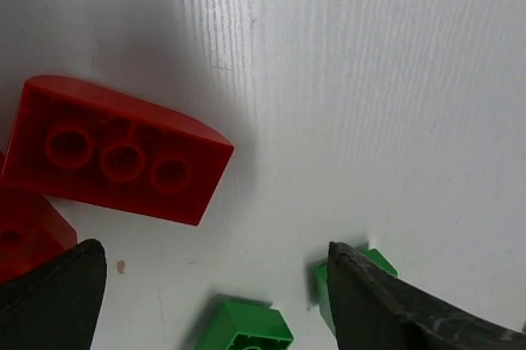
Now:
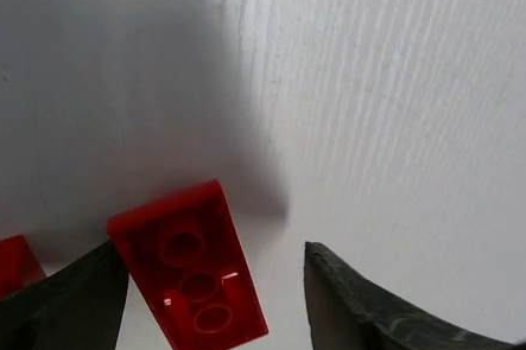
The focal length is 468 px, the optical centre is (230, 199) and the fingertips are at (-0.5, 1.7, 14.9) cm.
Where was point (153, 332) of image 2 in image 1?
[118, 214]
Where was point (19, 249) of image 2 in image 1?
out of view
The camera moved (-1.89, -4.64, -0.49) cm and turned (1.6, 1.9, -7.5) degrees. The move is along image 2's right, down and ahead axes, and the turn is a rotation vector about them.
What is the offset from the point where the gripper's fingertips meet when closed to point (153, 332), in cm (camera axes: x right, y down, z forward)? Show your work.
Same point in image 1: (118, 214)
Lens distortion: small
Corrected for the turn = (118, 214) rotated by (-1.6, -1.9, 7.5) degrees = (100, 211)
Parallax in y = 211 - 332 = -121 px
Pixels from centre = 211 - 199 = 12 px
Depth = (focal length · move down - pixels from centre · move ahead) / parallax = (468 · (-4.64) - 12 · (-0.49)) / (-121) = (-2171.52 - (-5.88)) / (-121) = -2165.64 / (-121) = 17.9 cm
Right of the camera = (x - centre x) · depth / focal length = (153 - 230) · 17.9 / 468 = -2.9 cm
Down from the camera = (y - centre y) · depth / focal length = (332 - 199) · 17.9 / 468 = 5.1 cm
From the fingertips = (right, down, depth) - fingertips = (-2.9, 5.1, 17.9) - (-0.5, 1.7, 14.9) = (-2.4, 3.4, 3.0) cm
Is that point where the fingertips would close? no
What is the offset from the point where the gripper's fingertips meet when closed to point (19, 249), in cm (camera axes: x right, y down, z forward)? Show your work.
Same point in image 1: out of view, so can't triangulate
Depth ≈ 13.4 cm
Right of the camera = (x - centre x) · depth / focal length = (19 - 230) · 13.4 / 468 = -6.0 cm
Down from the camera = (y - centre y) · depth / focal length = (249 - 199) · 13.4 / 468 = 1.4 cm
From the fingertips = (right, down, depth) - fingertips = (-6.0, 1.4, 13.4) - (-0.5, 1.7, 14.9) = (-5.5, -0.3, -1.5) cm
Is that point where the fingertips would close? no
